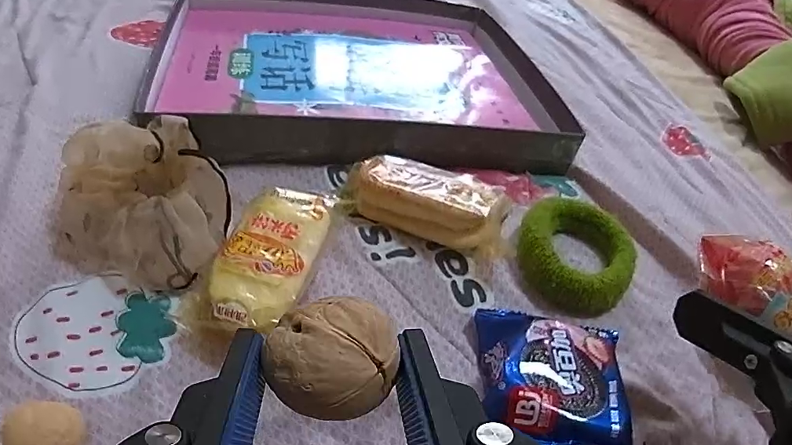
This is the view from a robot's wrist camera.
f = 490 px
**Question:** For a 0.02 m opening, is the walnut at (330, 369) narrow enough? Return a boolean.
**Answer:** False

